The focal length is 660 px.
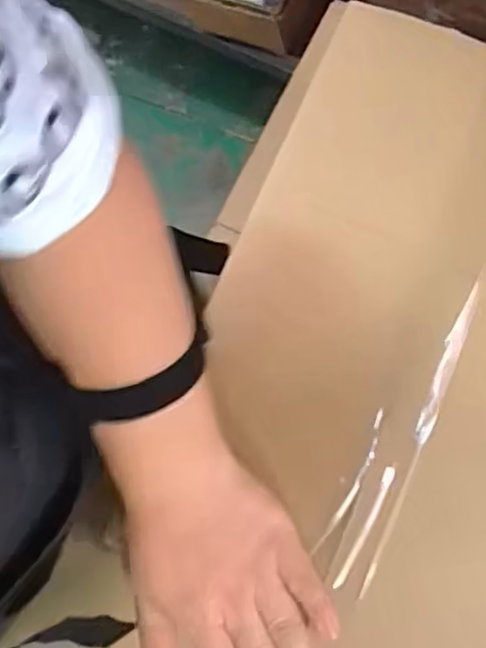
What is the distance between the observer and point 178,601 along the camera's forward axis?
0.382m

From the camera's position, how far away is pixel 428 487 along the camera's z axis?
428 mm

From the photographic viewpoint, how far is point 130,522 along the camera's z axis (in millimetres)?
378

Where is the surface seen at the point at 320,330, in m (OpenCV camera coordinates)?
(0.054, 0.003, 0.436)

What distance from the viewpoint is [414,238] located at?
42.5cm

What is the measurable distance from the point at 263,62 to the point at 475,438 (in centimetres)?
73.7

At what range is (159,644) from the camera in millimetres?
395

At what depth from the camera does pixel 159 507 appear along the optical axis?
377 millimetres

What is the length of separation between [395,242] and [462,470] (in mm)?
155

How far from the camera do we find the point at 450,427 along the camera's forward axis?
42.4 cm

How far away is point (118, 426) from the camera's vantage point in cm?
36.6

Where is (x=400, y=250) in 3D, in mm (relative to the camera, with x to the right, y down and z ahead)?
(106, -50, 428)

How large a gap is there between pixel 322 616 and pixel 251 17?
74.6cm

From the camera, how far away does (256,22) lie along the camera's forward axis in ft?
2.857

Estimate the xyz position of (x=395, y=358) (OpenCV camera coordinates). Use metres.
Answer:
(0.102, 0.022, 0.427)
